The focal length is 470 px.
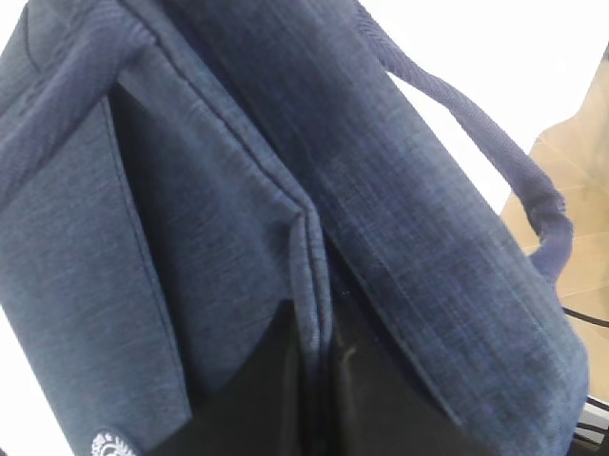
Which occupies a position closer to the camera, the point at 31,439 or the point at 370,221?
the point at 370,221

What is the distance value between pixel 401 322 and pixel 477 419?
1.09 inches

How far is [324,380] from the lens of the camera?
0.09 metres

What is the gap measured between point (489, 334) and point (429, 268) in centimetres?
2.1

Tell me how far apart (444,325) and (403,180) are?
0.04 meters

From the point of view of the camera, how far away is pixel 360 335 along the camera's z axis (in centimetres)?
9.9

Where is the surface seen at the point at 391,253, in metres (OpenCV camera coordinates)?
(0.021, 0.010, 0.111)

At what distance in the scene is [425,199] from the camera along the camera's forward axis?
0.11m

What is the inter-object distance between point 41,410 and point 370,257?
0.22m

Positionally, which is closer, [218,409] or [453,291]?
[218,409]

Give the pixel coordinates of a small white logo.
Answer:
[114, 445]

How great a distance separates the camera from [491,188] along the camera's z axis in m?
0.37

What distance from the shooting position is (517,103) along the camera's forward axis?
39.1 centimetres

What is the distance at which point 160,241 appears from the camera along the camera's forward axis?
0.13 meters

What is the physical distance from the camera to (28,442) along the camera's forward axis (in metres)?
0.24

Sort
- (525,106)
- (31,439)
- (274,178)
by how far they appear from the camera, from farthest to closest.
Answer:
(525,106), (31,439), (274,178)

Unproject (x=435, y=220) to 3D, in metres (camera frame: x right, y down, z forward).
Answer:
(0.030, 0.002, 0.109)

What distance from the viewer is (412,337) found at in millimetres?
111
